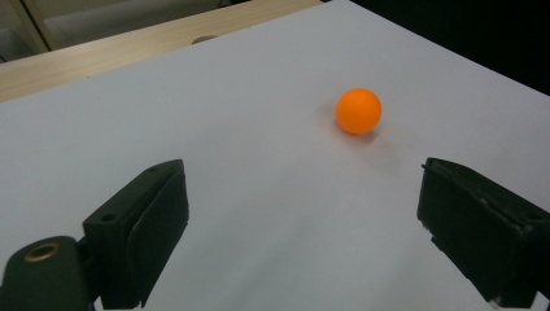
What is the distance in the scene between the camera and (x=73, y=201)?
0.624ft

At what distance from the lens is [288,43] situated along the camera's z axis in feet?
1.155

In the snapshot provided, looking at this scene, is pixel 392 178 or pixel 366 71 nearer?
pixel 392 178

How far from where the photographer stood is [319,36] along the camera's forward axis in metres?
0.370

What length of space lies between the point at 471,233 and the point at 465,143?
250 mm

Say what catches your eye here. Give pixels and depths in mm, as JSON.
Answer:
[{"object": "ball", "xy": [358, 112], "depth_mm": 237}]

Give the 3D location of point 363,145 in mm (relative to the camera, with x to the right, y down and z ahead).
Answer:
(80, -9, 253)

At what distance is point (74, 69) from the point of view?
30.9 centimetres

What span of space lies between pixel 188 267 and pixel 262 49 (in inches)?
10.15

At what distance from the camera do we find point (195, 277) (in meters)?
0.168

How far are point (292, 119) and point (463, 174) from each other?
199 millimetres

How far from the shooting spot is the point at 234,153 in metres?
0.232

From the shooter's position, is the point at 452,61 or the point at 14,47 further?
the point at 14,47

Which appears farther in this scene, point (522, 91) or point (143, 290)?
point (522, 91)

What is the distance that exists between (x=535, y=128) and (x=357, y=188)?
231mm

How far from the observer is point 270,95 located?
11.20 inches

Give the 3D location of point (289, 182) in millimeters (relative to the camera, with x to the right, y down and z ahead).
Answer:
(11, 21, 220)

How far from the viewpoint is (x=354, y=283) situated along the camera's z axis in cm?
17.6
